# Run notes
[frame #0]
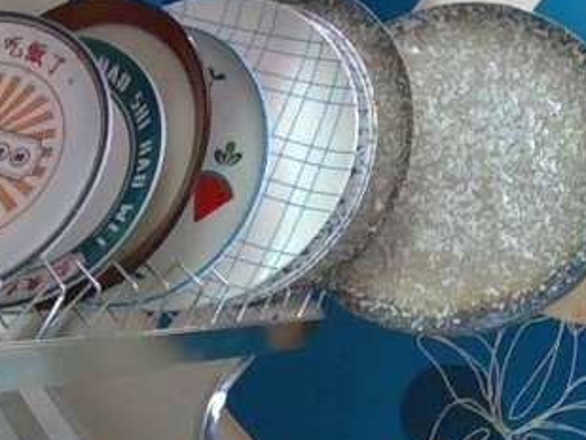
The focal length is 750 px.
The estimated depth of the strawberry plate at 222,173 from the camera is 49.8cm.
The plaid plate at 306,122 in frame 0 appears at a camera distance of 53.3cm.
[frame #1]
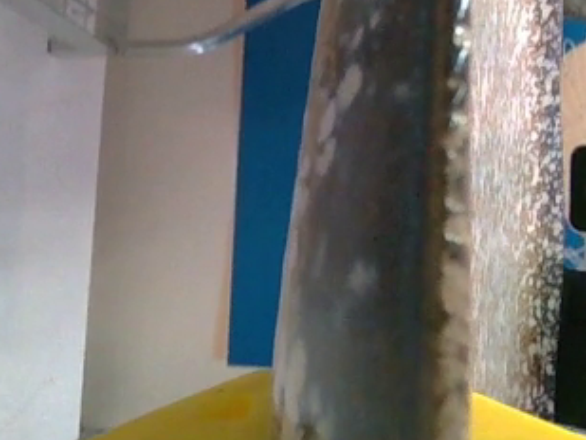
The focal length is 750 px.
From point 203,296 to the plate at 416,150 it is 78.0cm.
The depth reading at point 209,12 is 82.0cm.
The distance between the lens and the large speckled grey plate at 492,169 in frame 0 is 57.3cm.
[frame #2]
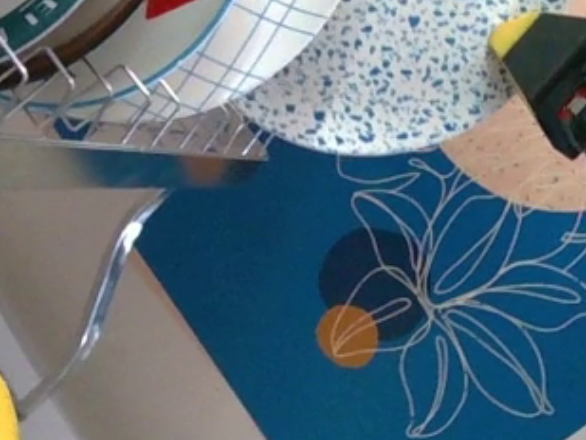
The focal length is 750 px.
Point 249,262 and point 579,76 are 45.3cm apart.
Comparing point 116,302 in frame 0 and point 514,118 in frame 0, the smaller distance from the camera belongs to point 116,302 in frame 0.
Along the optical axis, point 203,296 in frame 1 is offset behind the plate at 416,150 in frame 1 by 76.7cm.
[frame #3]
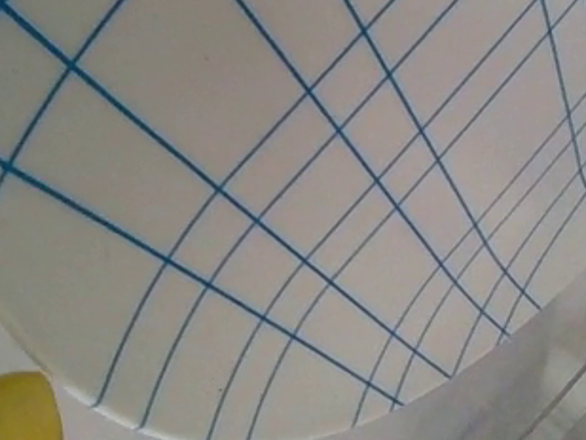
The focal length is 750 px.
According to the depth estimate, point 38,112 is 8.9cm from the camera.
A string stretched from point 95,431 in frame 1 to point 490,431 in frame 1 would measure 82.9cm.
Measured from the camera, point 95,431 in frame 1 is 84.5cm away.
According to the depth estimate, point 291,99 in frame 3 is 11.8cm from the camera.
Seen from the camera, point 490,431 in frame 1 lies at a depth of 7.5cm.
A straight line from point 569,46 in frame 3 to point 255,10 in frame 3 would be 9.0cm long.
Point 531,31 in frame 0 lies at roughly 57.5cm from the camera.
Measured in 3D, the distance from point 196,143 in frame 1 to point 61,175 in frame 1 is 18.1cm.
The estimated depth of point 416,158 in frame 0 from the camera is 59.7cm.
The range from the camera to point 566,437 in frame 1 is 7.4cm.
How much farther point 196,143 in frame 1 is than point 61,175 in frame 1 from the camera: 14.3cm.
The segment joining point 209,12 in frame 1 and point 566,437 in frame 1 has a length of 79.7cm.
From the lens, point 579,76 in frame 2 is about 37.9cm away.
